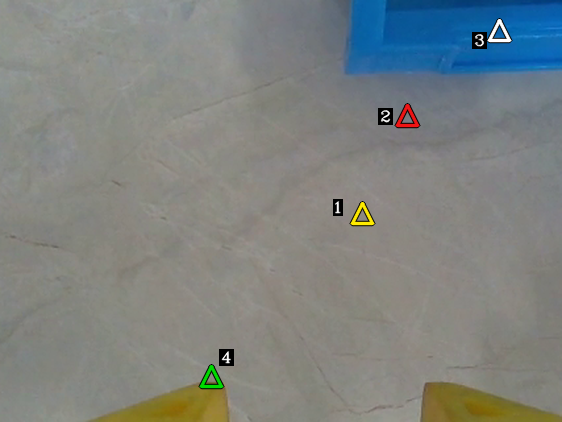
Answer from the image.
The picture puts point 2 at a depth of 0.242 m.
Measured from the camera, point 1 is 0.241 m away.
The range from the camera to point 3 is 0.187 m.
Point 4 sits 0.241 m from the camera.
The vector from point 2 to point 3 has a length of 0.063 m.
